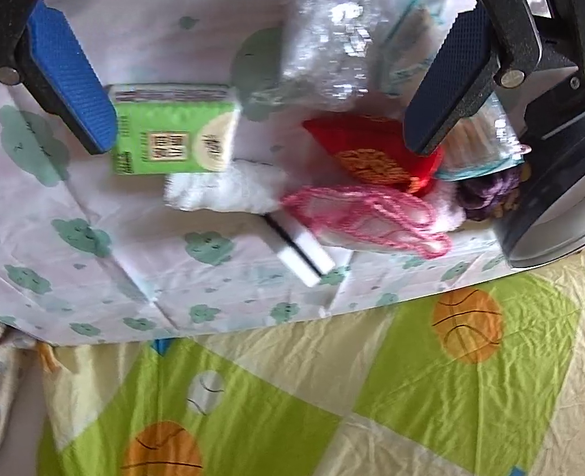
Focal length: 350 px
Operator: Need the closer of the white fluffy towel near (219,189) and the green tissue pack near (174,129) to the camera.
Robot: green tissue pack
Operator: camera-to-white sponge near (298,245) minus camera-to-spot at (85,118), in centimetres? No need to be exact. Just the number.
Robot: 15
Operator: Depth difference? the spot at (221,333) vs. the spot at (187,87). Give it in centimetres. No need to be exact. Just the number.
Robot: 37
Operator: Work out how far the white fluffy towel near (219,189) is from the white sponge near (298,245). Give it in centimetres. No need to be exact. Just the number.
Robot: 7
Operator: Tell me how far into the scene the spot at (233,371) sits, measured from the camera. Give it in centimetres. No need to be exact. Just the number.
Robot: 51
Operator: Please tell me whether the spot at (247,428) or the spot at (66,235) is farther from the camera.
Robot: spot at (247,428)
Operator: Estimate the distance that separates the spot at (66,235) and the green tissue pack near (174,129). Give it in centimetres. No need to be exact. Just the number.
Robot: 16
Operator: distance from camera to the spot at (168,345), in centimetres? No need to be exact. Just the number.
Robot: 52
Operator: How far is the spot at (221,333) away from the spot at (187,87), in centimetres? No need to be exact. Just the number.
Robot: 44
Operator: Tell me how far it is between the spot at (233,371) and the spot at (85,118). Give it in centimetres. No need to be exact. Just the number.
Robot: 49
